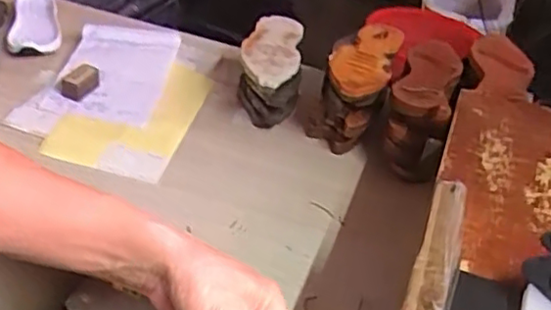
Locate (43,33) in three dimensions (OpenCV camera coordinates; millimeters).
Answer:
(-472, -246, 1302)

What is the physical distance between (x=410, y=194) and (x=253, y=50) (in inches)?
14.99

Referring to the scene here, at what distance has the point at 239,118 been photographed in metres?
1.188

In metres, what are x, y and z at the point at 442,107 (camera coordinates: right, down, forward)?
(0.272, -0.077, 1.044)

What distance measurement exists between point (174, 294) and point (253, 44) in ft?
2.605

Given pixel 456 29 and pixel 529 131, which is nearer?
pixel 529 131

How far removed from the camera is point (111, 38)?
1320 millimetres

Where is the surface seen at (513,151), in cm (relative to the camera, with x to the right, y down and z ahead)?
(30.7, -0.4, 82.9)

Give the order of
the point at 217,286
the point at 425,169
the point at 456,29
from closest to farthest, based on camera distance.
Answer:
the point at 217,286 → the point at 425,169 → the point at 456,29

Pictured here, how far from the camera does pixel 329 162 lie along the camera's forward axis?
1129 mm

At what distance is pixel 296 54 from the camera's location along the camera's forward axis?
1171 millimetres

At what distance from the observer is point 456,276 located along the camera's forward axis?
63.2 centimetres

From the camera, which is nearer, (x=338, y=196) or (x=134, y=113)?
(x=338, y=196)

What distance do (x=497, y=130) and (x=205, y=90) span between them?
59.0cm

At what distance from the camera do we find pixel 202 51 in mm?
1417

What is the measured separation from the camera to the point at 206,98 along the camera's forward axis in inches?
48.18

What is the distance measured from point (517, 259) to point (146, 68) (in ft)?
2.666

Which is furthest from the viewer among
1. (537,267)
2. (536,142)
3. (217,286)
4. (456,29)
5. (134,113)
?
(456,29)

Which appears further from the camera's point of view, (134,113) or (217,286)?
(134,113)

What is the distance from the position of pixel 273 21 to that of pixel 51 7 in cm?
49.4

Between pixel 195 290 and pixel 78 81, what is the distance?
82.7cm

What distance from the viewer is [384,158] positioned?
1.089 metres

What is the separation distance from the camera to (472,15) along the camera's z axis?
7.484 feet
